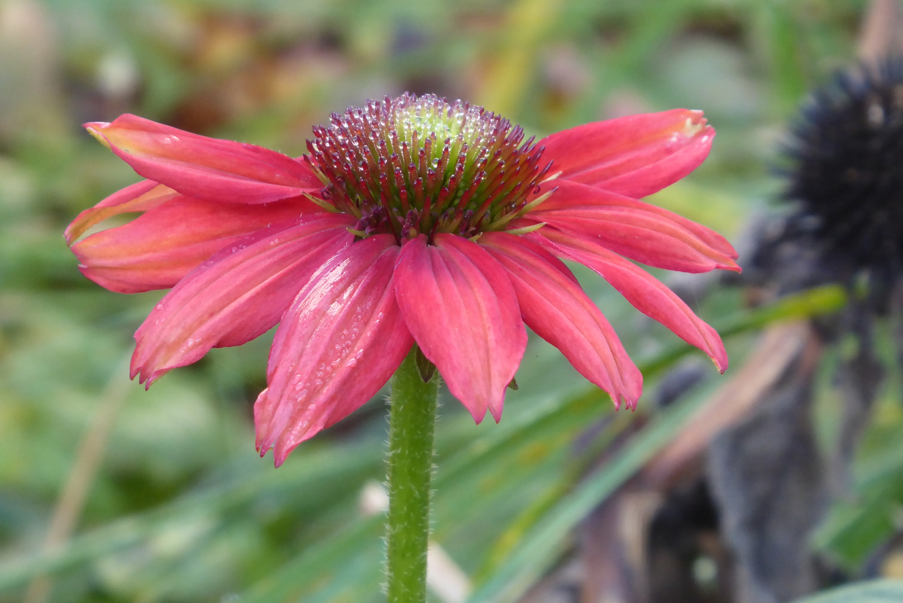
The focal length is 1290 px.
Q: How far does the point at (181, 178) lie from the point of view of this shot?
A: About 16.1 centimetres.
Q: what's the real distance the spiky disc florets at pixel (426, 166) to the pink petal at pixel (175, 240)
A: 3.8 centimetres or so.
Q: what depth is the echinacea flower at pixel (400, 248) at
A: I'd estimate 16.8 centimetres.
Q: In this picture, how far from the camera is the pink petal at pixel (175, 240)?
A: Roughly 16.3 centimetres.
Q: Estimate how far from the lens the spiky disc florets at pixel (426, 166) is.
A: Close to 18.1 centimetres.
Q: Tell me the distance between the camera and the point at (418, 188).
A: It's about 17.7 centimetres away.
Q: Camera distance of the point at (330, 296)?
A: Somewhere near 15.3 centimetres.
